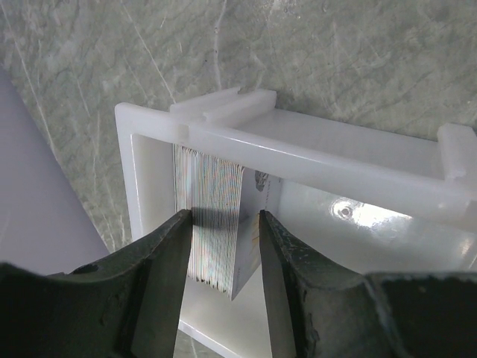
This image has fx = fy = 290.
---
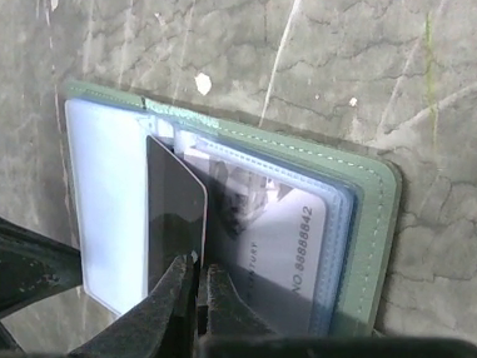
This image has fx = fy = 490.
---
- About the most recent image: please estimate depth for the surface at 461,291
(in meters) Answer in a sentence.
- I'd say 0.102 m.
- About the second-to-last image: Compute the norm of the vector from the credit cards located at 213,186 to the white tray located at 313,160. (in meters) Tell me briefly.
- Looks like 0.061 m.
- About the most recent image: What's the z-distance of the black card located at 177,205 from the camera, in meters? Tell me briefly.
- Maybe 0.162 m.
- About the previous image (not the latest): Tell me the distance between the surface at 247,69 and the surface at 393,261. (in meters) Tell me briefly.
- approx 0.138 m
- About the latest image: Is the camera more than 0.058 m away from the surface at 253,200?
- Yep
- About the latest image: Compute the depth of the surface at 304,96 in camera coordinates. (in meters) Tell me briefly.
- About 0.125 m.
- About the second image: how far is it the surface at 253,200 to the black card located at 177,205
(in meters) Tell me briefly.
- Best guess: 0.037 m.
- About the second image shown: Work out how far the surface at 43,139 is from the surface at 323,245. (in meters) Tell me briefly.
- 0.196 m or so.
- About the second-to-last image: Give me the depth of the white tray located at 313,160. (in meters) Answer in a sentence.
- The white tray located at 313,160 sits about 0.083 m away.
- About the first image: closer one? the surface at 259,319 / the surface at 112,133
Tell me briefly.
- The surface at 259,319, it seems.
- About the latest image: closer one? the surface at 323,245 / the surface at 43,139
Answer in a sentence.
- The surface at 323,245 is in front.
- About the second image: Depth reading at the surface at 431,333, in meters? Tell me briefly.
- Approximately 0.109 m.
